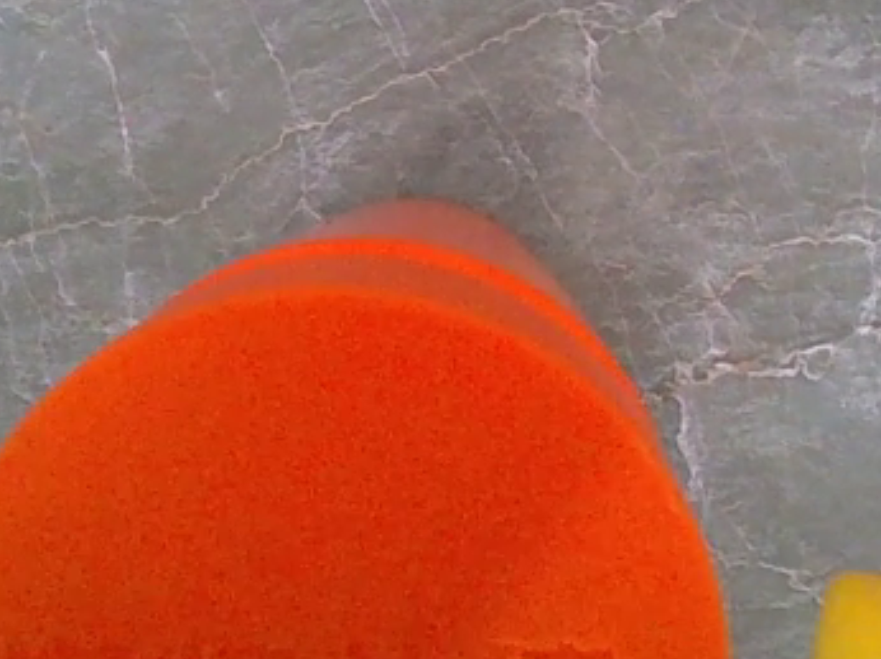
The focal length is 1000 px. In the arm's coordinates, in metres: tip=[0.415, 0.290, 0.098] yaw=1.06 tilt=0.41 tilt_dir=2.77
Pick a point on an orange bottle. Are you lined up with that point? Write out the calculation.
Orange bottle: at (334, 578)
Going straight down, the gripper lands at: (447, 620)
Offset right in the picture ~ -0.005 m
Offset up in the picture ~ 0.015 m
Picture right, in the arm's axes = (cos(yaw), sin(yaw)) = (cos(1.06), sin(1.06)) = (0.489, 0.872)
Picture up, in the arm's axes = (-sin(yaw), cos(yaw)) = (-0.872, 0.489)
Move = offset right * picture right + offset up * picture up = -0.005 * (0.489, 0.872) + 0.015 * (-0.872, 0.489) = (-0.016, 0.003) m
Target = tip + move = (0.415, 0.290) + (-0.016, 0.003) = (0.399, 0.293) m
Length of the move = sqrt((-0.016)**2 + 0.003**2) = 0.016 m
Lined up (within 0.02 m)? 0.016 < 0.02, so yes
